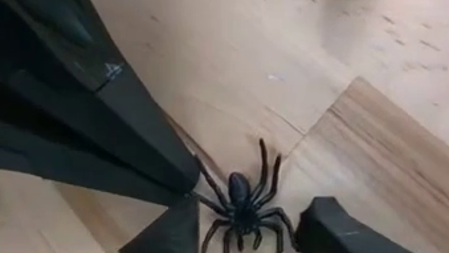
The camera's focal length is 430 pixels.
Find: distance between gripper tips and the small black spider.
4 millimetres.
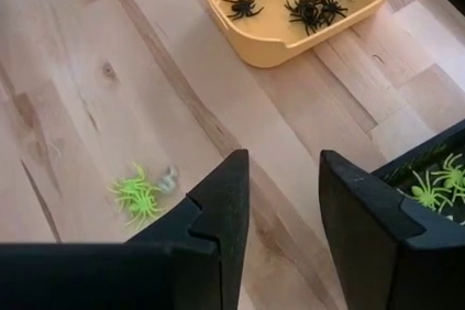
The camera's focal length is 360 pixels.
Find: distance between gripper tips and the green spider near [133, 190].
169 millimetres.
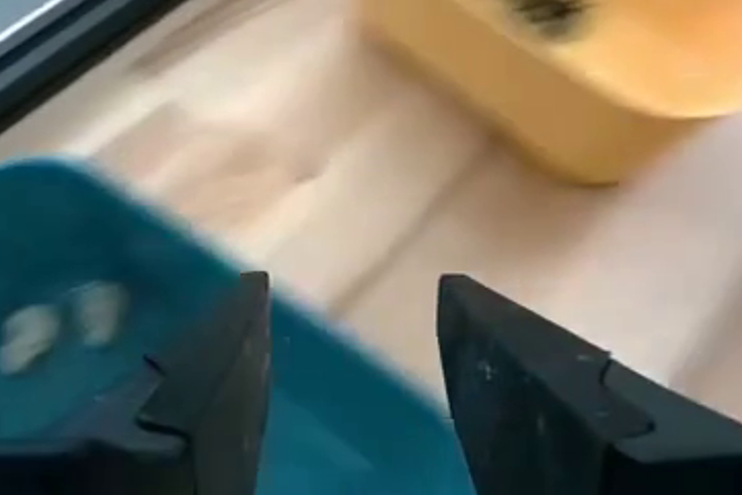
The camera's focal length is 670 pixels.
Find: distance between gripper tips and the blue tray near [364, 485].
102 millimetres.
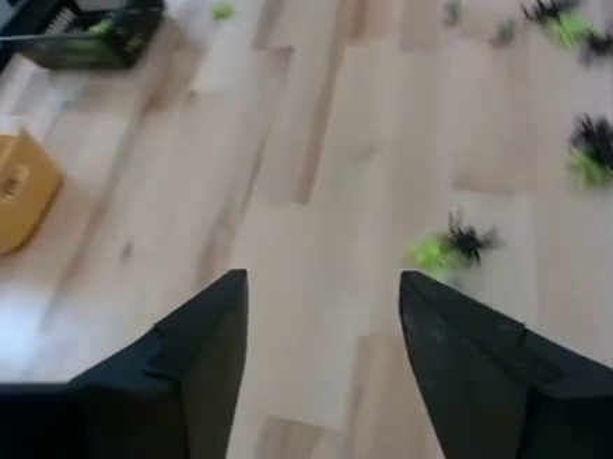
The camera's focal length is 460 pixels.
Find: distance between gripper tips and the spiky black spider near [605, 45].
290 millimetres.
